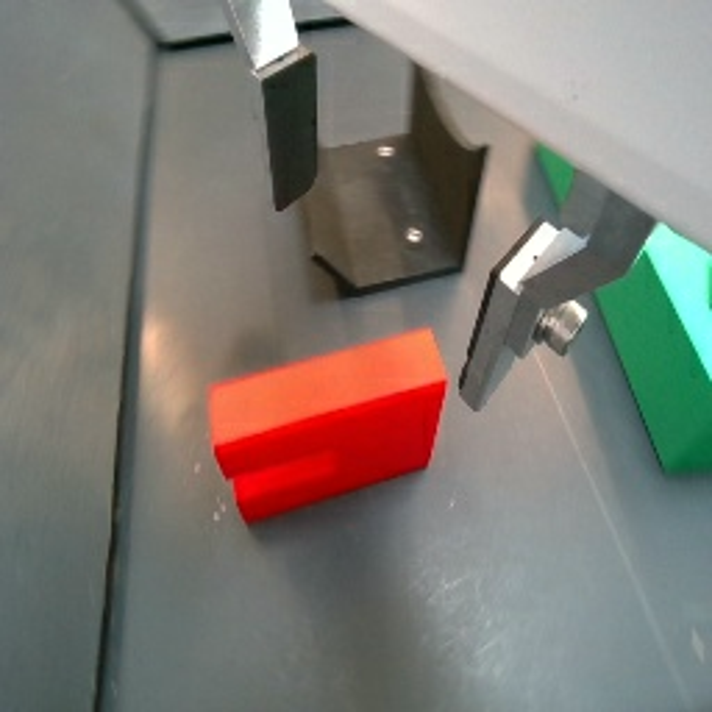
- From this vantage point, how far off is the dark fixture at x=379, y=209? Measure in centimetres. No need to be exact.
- 32 cm.
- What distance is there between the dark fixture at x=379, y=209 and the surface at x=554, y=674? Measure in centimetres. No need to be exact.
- 24 cm.
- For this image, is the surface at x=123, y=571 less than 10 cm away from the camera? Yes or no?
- No.
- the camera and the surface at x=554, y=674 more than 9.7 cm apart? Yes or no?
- Yes.
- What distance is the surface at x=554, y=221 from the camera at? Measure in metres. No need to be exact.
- 0.32 m.
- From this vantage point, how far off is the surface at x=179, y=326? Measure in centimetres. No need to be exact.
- 28 cm.
